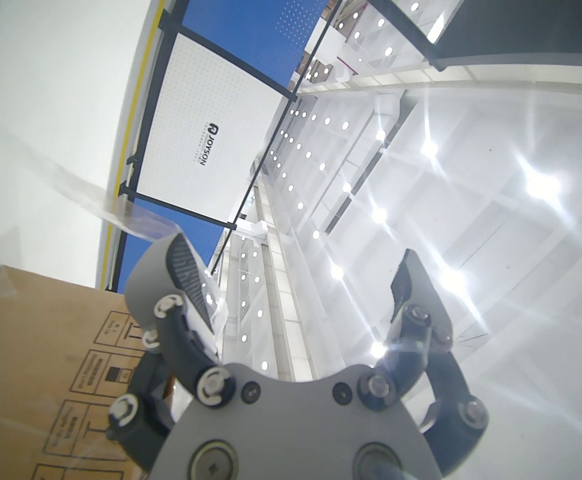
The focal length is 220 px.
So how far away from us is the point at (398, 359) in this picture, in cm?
6.6 centimeters
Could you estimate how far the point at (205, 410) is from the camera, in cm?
6.0 centimeters
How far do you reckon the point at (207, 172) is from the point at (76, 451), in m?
2.329 meters
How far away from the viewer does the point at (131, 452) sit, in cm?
5.9 centimeters
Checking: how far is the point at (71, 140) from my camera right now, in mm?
214 millimeters
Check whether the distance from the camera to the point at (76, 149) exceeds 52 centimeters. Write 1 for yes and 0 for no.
0
